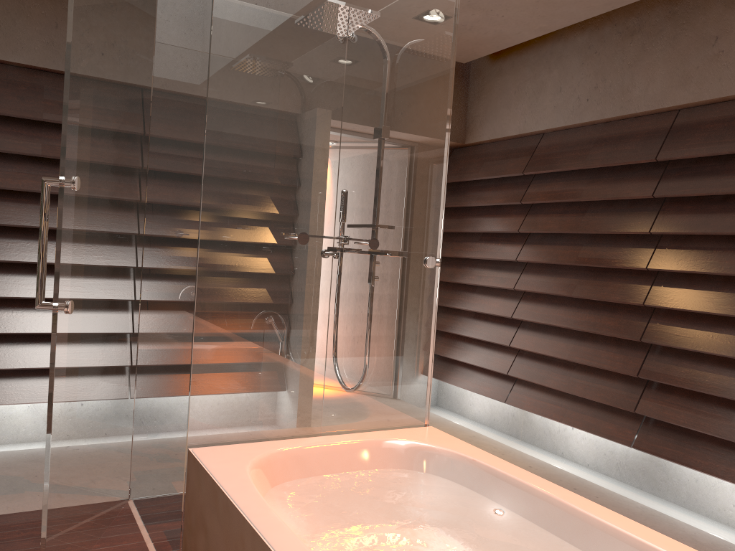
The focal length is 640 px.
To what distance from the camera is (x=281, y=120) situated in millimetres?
2021

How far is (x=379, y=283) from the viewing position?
2237mm

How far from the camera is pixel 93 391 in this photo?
2178mm

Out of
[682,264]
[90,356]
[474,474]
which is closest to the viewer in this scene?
[474,474]

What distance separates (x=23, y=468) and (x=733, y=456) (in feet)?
10.9

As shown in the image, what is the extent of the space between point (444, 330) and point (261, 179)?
3.05 metres

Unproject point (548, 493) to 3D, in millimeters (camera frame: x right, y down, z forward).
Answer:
(498, 603, 1758)

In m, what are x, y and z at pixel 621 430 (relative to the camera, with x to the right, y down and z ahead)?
(1.38, 0.84, 3.46)

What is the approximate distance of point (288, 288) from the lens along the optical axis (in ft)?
6.78

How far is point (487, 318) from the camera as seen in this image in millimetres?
4519

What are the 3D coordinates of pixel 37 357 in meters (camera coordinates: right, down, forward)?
(-1.79, 0.44, 3.45)

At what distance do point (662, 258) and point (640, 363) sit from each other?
57 centimetres

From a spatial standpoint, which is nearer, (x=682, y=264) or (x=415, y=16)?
(x=415, y=16)

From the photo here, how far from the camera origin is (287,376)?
2.09m

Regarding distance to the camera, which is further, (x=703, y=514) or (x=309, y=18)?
(x=703, y=514)

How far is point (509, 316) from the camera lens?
4216mm

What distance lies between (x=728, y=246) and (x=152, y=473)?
2.85 m

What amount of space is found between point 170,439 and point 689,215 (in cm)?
270

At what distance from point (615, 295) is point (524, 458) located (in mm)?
1070

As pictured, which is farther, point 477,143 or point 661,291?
point 477,143

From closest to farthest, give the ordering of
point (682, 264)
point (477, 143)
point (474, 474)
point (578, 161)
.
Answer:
1. point (474, 474)
2. point (682, 264)
3. point (578, 161)
4. point (477, 143)

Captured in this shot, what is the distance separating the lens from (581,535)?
5.32 ft

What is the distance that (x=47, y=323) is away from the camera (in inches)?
136
